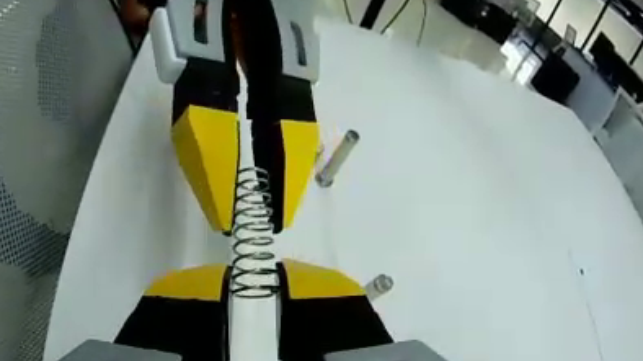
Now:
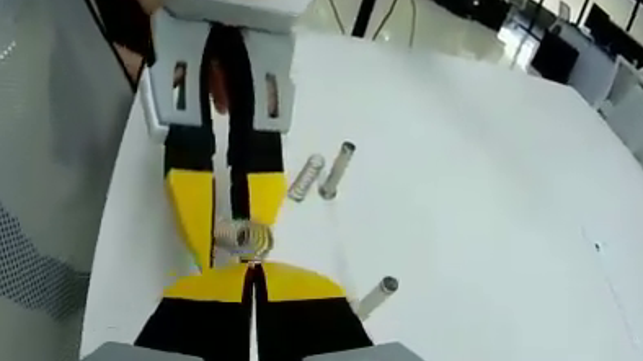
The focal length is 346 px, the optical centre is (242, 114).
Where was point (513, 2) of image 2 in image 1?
[520, 18]
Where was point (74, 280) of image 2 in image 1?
[52, 240]
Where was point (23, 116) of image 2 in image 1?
[16, 67]
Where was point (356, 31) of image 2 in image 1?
[365, 23]
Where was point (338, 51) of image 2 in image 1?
[347, 38]
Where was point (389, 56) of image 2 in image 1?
[397, 50]
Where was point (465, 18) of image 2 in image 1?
[472, 27]
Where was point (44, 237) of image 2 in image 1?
[25, 197]
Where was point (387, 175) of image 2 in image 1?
[385, 170]
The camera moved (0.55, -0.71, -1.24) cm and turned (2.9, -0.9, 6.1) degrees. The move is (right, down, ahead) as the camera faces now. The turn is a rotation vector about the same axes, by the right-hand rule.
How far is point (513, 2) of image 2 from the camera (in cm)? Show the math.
In image 1: (520, 18)
Lens distortion: too large to triangulate
Depth: about 378.5 cm
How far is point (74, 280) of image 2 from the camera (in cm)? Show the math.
In image 1: (52, 240)
Lens distortion: too large to triangulate
Depth: about 22.6 cm
